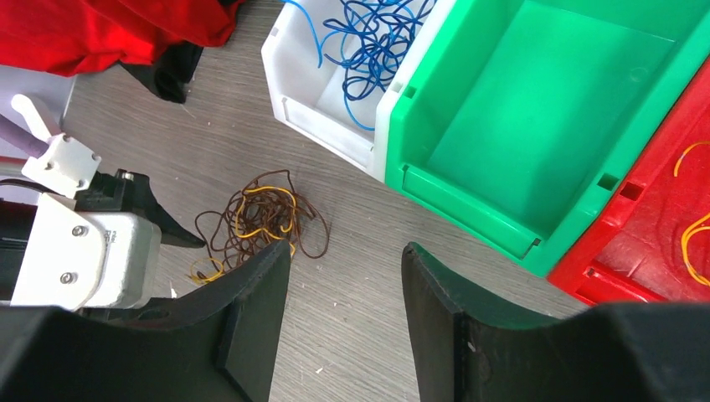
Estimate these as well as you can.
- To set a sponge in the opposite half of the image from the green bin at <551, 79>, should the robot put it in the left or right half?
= left
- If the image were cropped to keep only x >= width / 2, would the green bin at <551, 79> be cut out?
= no
